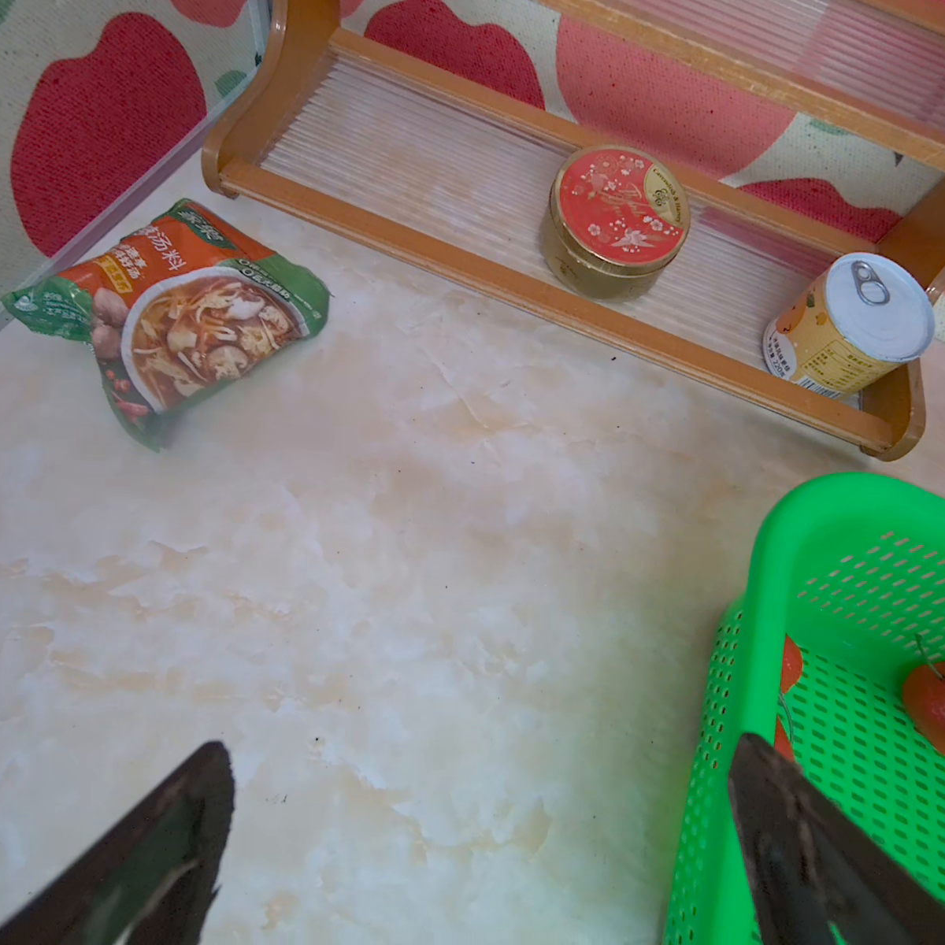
Input: How far does the container at pixel (617, 201) sit to either side of the jaws?
Output: It comes to 0.099 meters to the right.
Input: Sideways move to line up with the yellow can at pixel (858, 326), please.
Output: 0.240 meters to the right or so.
Input: By how much should the gripper move forward to bring its tips level with the soup packet at pixel (192, 300)?
Output: I'd say 0.250 meters.
Input: how far to strafe and how far to raise or lower to aim at the soup packet at pixel (192, 300)
Output: Approximately 0.162 meters to the left and 0.029 meters up.
Input: Along the gripper's forward direction, how far do the fingertips have left to the container at pixel (617, 201)?
Output: Around 0.338 meters to go.
Input: Relative to the claw's center line in the wrist camera, how far up or down is the yellow can at pixel (858, 326)?
Output: 0.011 meters up in the wrist view.
Input: if the hand moves 0.55 meters straight ahead, does it still fall short of the yellow can at pixel (858, 326)
True or false?
Output: False
